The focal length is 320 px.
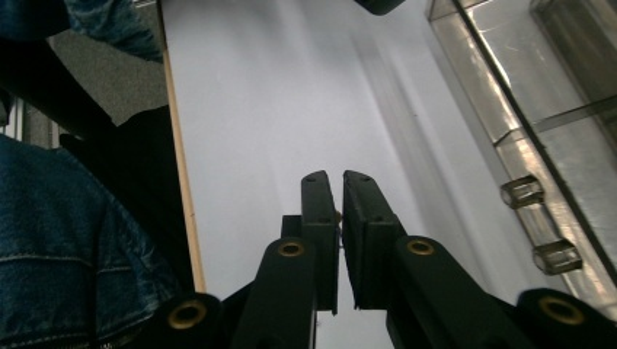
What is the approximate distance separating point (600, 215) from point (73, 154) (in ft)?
1.326

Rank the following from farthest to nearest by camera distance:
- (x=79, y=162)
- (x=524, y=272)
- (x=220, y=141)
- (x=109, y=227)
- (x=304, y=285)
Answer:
(x=79, y=162), (x=109, y=227), (x=220, y=141), (x=524, y=272), (x=304, y=285)

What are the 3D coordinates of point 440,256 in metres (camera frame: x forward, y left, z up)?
(0.066, -0.028, -0.017)

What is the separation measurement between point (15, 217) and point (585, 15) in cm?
32.4

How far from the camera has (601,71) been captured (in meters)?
0.157

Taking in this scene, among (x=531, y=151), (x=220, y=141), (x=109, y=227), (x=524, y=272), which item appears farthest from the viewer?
(x=109, y=227)

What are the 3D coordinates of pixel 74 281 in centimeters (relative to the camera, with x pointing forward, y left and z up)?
(19.3, 14.3, -6.6)

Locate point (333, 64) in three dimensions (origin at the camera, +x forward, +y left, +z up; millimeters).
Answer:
(196, -16, 68)

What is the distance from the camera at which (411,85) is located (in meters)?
0.186

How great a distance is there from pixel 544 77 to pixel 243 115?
0.575 feet

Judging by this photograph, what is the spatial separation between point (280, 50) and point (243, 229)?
115mm

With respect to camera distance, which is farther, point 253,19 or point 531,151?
point 253,19

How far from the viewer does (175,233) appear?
0.870 feet

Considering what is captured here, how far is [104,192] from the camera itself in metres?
0.269

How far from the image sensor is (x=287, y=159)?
0.596ft

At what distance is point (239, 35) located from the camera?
20.9 cm

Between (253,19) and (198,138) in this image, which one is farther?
(253,19)

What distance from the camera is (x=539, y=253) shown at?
11.1 cm

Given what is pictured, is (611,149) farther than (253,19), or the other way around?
(253,19)

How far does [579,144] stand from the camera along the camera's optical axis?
0.543 feet

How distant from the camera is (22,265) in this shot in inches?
6.67

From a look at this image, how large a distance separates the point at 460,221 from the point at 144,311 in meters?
0.216

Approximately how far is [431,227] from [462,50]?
0.108 metres
